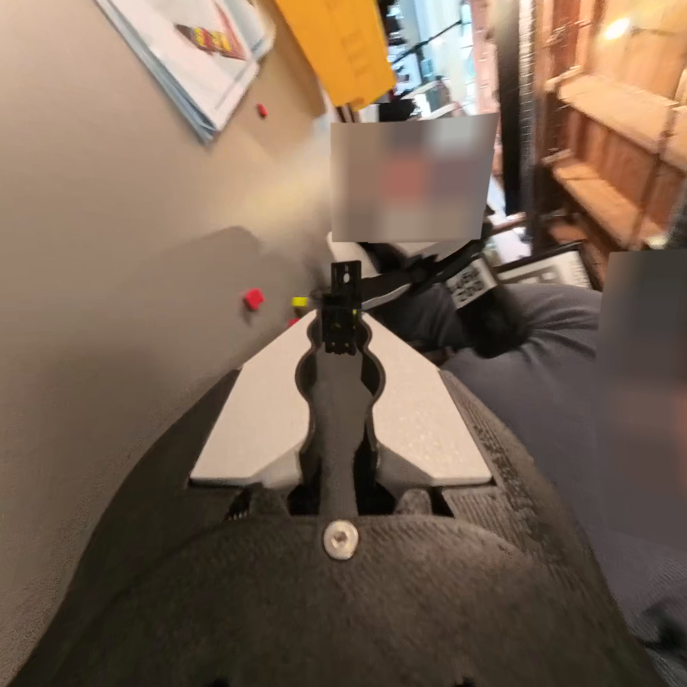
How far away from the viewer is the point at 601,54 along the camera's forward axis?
4019mm

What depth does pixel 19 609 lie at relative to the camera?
0.062 m

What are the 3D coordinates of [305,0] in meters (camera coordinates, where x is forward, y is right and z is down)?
(0.330, -0.044, -0.393)

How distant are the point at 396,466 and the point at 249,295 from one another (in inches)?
4.77

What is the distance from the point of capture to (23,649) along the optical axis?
62 millimetres

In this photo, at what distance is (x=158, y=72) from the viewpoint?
138 millimetres

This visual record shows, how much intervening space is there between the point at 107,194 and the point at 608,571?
15.75 inches

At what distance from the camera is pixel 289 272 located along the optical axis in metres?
0.214

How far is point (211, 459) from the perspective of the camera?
6.7cm

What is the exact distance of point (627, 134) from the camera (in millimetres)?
3352

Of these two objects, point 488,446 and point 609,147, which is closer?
point 488,446

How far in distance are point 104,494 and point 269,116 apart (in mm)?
290

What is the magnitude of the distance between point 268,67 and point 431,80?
21.486 ft

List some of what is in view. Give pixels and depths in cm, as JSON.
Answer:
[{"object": "blurred yellow bin", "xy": [334, 48], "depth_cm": 38.4}, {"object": "table", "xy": [111, 260], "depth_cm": 9.9}]

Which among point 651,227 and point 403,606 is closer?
point 403,606

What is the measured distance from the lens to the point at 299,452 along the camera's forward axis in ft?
0.226

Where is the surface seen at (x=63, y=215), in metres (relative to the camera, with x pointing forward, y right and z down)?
(0.088, -0.086, -0.039)

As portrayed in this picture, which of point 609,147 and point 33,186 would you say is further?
point 609,147
